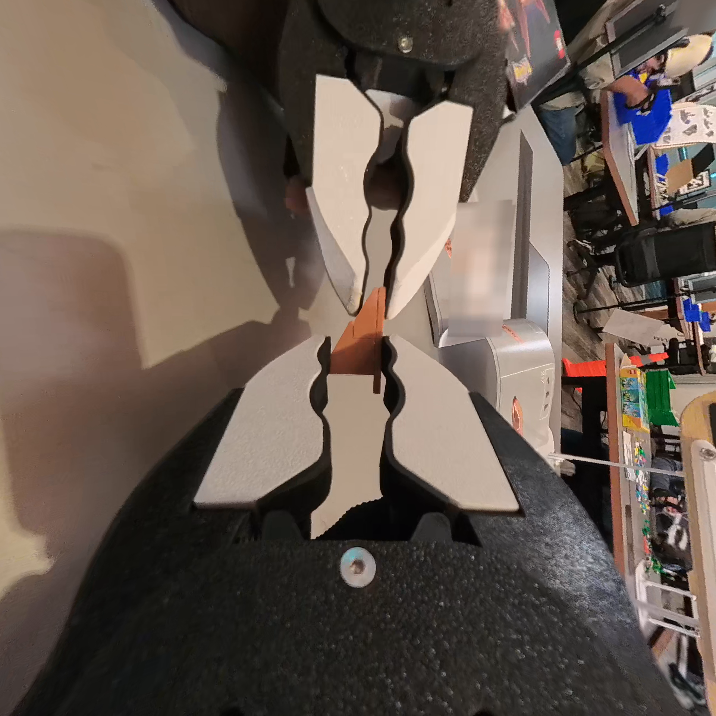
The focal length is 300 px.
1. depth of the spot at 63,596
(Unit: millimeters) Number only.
123
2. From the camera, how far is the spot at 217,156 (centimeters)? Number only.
17.9
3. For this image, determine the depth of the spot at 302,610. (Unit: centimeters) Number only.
4.5
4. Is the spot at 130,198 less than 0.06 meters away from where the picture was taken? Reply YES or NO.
NO
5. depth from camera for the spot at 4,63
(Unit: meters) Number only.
0.126
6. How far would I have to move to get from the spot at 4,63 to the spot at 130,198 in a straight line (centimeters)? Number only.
6.1
